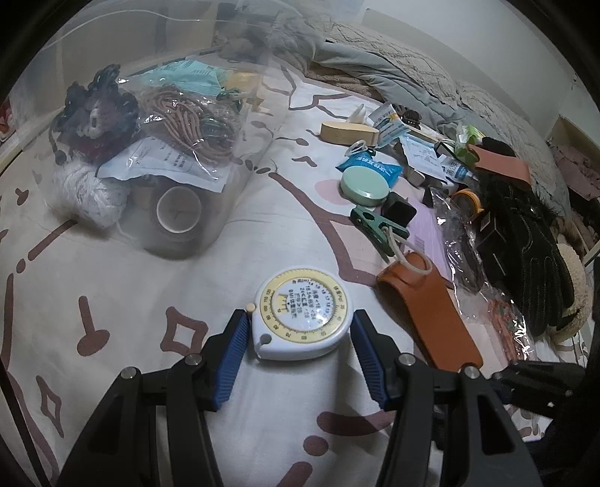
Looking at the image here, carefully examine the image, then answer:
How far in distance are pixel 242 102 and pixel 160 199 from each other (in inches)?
5.41

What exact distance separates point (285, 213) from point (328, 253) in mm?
46

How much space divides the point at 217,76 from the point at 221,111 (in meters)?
0.112

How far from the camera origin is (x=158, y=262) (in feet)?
0.417

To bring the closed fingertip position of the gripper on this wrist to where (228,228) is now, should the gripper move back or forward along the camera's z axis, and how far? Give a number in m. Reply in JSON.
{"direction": "forward", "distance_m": 0.028}

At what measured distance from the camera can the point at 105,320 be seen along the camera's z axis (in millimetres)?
89

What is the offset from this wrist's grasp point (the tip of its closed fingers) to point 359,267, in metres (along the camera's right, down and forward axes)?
(0.044, -0.028, 0.028)

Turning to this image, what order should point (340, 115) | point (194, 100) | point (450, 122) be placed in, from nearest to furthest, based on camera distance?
point (194, 100), point (340, 115), point (450, 122)

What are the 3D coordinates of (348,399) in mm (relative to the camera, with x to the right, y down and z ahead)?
(27, 74, 103)

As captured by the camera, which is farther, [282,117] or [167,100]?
[282,117]

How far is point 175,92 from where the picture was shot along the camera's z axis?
0.135 metres

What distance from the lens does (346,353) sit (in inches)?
4.65

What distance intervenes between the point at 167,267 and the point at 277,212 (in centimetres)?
9.0

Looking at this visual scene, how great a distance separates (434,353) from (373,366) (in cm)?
7.6

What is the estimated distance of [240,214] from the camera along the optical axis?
0.168 metres

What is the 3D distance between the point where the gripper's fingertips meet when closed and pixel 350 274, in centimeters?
4.9

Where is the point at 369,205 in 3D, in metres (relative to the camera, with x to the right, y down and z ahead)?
(0.067, -0.049, 0.204)

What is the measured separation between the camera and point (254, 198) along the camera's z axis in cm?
18.1

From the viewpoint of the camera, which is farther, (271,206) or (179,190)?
(271,206)

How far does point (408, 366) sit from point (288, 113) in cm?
37.8

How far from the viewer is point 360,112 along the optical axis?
11.76 inches

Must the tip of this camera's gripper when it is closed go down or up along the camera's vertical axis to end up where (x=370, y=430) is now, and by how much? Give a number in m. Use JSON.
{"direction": "down", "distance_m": 0.057}

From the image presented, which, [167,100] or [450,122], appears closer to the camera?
[167,100]

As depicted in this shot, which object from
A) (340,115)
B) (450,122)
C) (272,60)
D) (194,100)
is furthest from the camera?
(450,122)

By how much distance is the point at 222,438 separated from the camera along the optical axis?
0.250 feet

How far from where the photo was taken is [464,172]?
0.843 feet

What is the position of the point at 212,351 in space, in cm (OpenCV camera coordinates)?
(-3.4, 3.7, 8.2)
